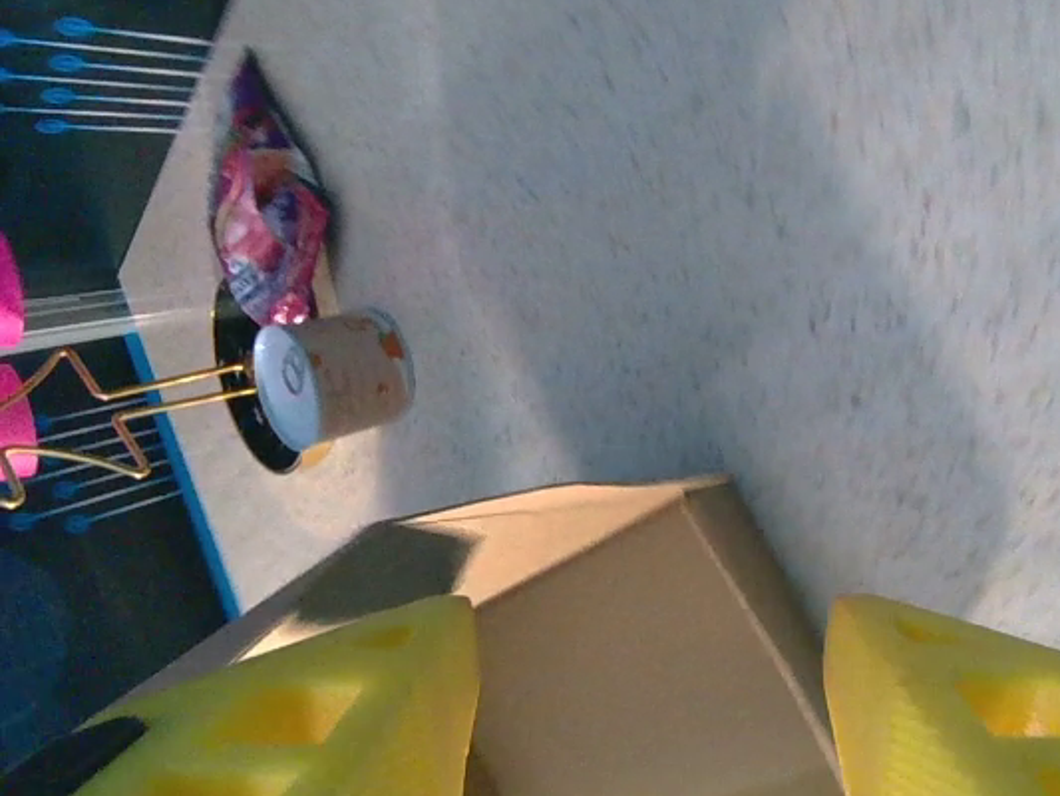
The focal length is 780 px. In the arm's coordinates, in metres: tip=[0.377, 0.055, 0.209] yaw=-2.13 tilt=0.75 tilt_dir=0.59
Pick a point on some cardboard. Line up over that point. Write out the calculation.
Cardboard: at (651, 671)
Spot straight below the gripper: (1058, 368)
Offset right in the image ≈ -0.153 m
Offset up in the image ≈ -0.157 m
Image right, in the arm's axes = (cos(yaw), sin(yaw)) = (cos(-2.13), sin(-2.13)) = (-0.531, -0.848)
Image up, in the arm's axes = (-sin(yaw), cos(yaw)) = (0.848, -0.531)
Move = offset right * image right + offset up * image up = -0.153 * (-0.531, -0.848) + (-0.157) * (0.848, -0.531) = (-0.052, 0.213) m
New position = tip + move = (0.377, 0.055) + (-0.052, 0.213) = (0.325, 0.268) m
Length of the move = sqrt((-0.052)^2 + 0.213^2) = 0.219 m
Lined up before the move (within 0.02 m)? 0.219 >= 0.02, so no
